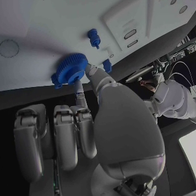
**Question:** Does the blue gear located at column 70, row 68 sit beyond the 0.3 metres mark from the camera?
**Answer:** No.

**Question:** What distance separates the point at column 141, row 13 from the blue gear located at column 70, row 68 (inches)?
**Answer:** Around 4.8 inches.

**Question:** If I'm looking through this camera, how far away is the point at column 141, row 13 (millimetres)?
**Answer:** Around 79 millimetres.

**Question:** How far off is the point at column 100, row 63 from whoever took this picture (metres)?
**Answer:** Around 0.194 metres.

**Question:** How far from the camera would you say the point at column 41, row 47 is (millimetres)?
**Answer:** Around 74 millimetres.

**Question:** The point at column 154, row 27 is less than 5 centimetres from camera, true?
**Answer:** No.

